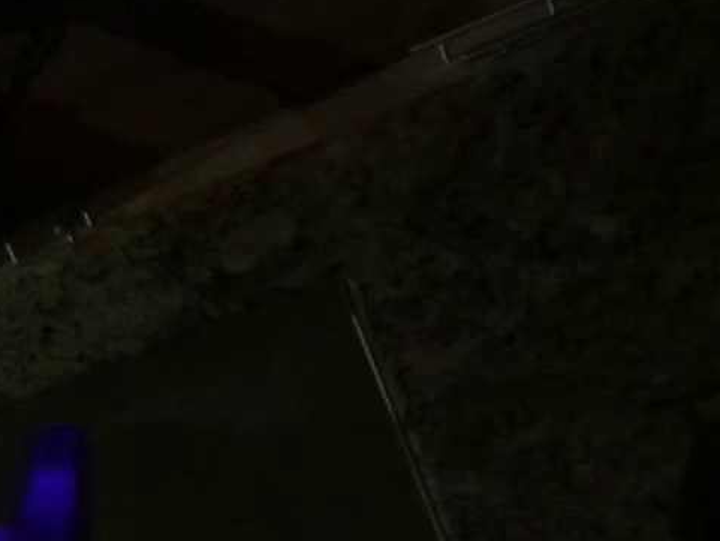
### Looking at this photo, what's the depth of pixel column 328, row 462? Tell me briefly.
Depth: 1027 millimeters.

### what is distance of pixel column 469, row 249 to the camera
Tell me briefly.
Looks like 844 millimeters.

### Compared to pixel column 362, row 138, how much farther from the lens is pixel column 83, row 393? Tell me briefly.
by 176 millimeters

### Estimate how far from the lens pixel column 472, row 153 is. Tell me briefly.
About 827 millimeters.

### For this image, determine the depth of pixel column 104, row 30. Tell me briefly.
Approximately 1423 millimeters.

